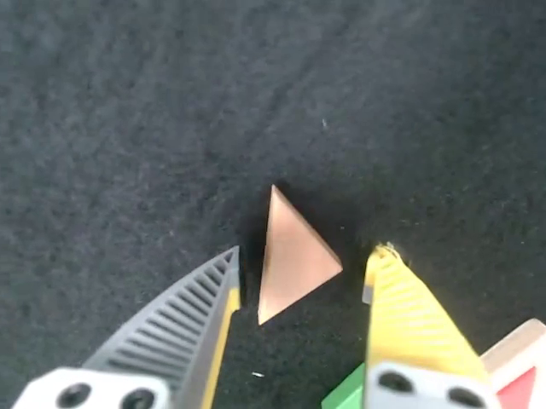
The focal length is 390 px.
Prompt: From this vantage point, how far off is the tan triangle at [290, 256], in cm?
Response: 12 centimetres

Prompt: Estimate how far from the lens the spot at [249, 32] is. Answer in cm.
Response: 10 centimetres

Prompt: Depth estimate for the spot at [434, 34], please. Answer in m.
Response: 0.10 metres

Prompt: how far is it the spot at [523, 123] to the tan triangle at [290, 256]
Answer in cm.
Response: 8 centimetres

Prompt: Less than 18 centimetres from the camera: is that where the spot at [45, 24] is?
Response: yes

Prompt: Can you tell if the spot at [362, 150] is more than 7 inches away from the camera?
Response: no

